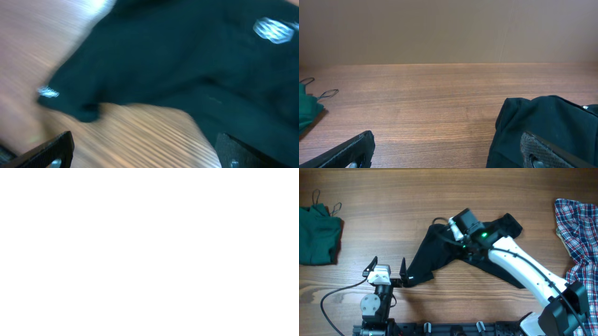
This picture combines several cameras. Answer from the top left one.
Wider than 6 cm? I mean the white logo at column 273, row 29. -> nope
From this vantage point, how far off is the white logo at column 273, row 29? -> It's roughly 190 mm from the lens.
